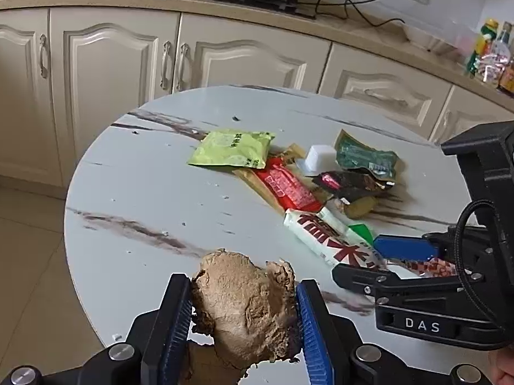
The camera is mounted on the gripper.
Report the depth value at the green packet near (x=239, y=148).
44.0 centimetres
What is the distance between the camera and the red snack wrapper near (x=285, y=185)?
39.2 centimetres
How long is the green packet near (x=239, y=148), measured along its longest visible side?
9.4 centimetres
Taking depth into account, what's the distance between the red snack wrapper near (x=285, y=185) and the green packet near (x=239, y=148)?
8.6 centimetres
